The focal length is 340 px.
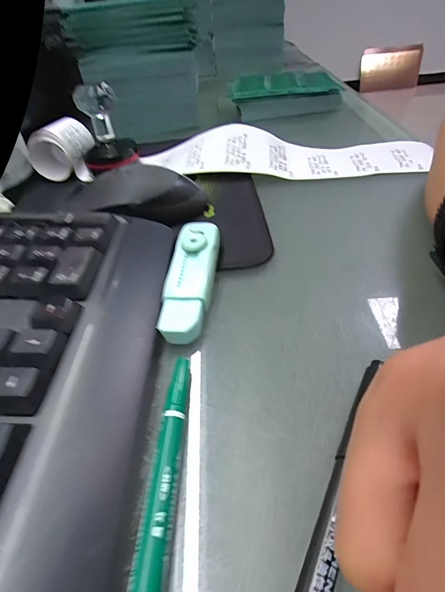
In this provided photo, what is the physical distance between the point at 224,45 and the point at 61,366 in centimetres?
71.4

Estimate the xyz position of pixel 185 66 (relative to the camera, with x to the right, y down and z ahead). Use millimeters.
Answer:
(-43, -266, 388)

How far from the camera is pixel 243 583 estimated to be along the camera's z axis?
51.7 centimetres

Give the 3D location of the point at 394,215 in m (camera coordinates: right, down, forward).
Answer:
(0.152, -0.071, 0.296)

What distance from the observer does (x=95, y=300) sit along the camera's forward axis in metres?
0.167

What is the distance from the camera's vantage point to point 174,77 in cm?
39.5

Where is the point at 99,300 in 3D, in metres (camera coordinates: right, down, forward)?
(-0.062, 0.002, 0.168)

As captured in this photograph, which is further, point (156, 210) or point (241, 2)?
point (241, 2)

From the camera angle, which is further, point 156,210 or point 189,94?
point 189,94

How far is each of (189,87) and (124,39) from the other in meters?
0.084

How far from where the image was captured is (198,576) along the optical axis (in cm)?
51.6

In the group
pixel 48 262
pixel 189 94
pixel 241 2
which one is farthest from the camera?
pixel 241 2

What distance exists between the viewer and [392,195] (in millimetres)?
291

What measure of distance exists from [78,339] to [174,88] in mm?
369

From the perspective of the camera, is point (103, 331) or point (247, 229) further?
point (247, 229)

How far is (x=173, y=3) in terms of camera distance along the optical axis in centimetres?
35.5

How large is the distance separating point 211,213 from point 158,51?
251 millimetres

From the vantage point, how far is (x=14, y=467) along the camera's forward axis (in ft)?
0.354

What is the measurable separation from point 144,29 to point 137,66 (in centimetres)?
3.6

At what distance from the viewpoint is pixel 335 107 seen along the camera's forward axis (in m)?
0.421

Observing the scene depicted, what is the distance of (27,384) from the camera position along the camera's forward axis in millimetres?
124

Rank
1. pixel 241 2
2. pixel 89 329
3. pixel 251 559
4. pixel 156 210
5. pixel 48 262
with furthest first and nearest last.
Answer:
pixel 241 2 → pixel 251 559 → pixel 156 210 → pixel 48 262 → pixel 89 329
